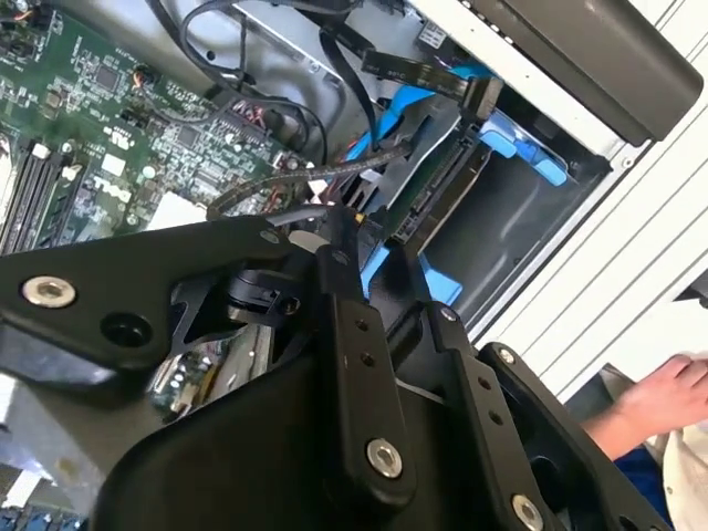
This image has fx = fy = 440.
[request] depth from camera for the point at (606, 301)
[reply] 42.9 centimeters.
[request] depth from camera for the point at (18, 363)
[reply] 6.3 centimeters.
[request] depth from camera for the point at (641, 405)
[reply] 62.8 centimeters.
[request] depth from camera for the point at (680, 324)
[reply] 57.4 centimeters.
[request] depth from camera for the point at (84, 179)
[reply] 31.1 centimeters.
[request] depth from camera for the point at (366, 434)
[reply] 6.8 centimeters.
